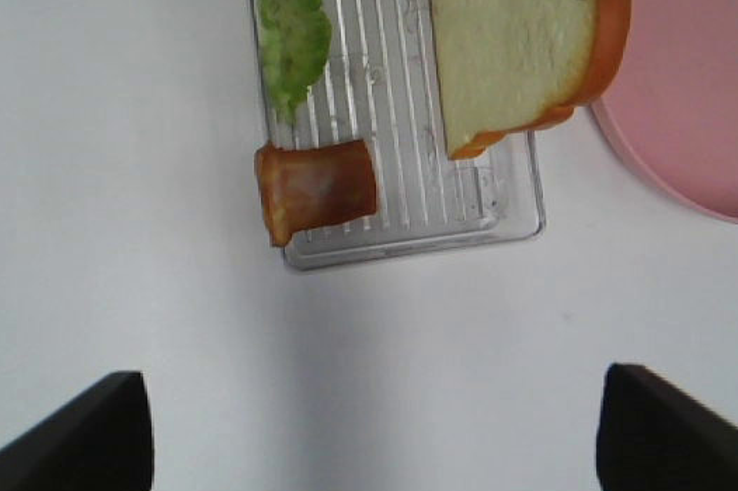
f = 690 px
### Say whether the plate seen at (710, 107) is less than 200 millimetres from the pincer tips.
No.

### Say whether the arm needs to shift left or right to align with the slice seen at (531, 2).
Right.

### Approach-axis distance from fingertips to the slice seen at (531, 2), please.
Roughly 0.217 metres.

